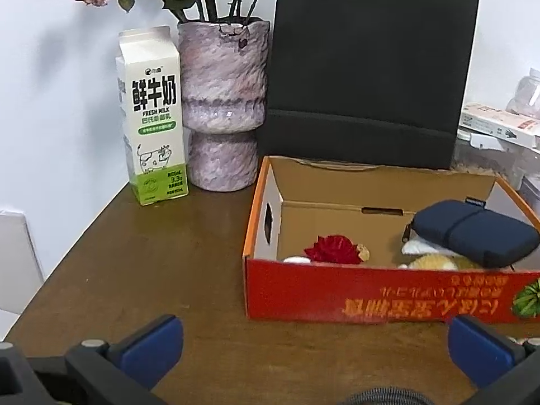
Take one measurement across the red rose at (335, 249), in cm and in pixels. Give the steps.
Real size ≈ 5.5 cm
Endpoints: (304, 249), (357, 249)
Size in the image = 357 - 304 = 53 px
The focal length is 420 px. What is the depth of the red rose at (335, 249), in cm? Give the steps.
Distance = focal length × real size / size in the image = 420 × 5.5 / 53 = 43.6 cm
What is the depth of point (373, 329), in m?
0.375
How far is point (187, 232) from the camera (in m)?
0.494
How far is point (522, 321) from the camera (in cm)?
38.9
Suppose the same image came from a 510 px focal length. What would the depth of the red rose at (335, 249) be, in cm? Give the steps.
Distance = focal length × real size / size in the image = 510 × 5.5 / 53 = 52.9 cm
